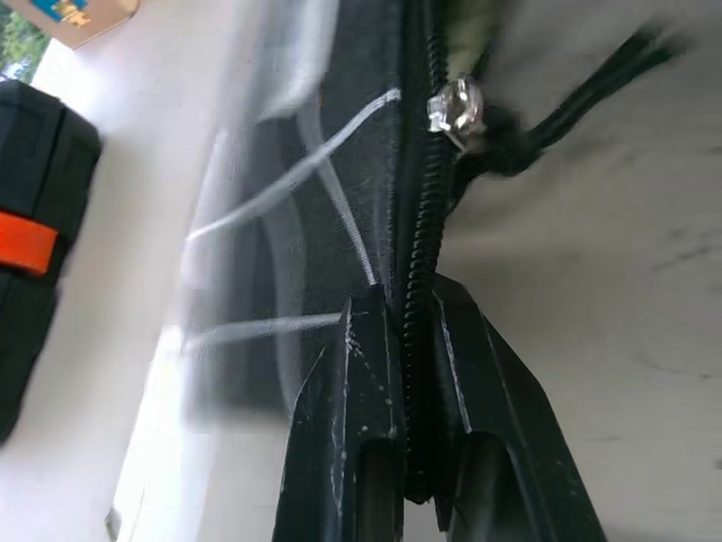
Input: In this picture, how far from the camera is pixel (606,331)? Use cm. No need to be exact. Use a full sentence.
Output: Pixel (606,331) sits 11 centimeters from the camera.
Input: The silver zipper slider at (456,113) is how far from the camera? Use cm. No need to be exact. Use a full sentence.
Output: The camera is separated from the silver zipper slider at (456,113) by 7 centimeters.
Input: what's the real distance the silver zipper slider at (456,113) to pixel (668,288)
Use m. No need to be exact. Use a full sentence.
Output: The distance from the silver zipper slider at (456,113) to pixel (668,288) is 0.08 meters.
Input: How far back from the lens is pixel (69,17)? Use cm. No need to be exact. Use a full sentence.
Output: From the viewpoint of this photo, pixel (69,17) is 46 centimeters away.
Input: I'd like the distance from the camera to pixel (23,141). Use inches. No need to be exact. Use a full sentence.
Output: Pixel (23,141) lies at roughly 12 inches from the camera.
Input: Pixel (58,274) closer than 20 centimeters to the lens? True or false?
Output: false
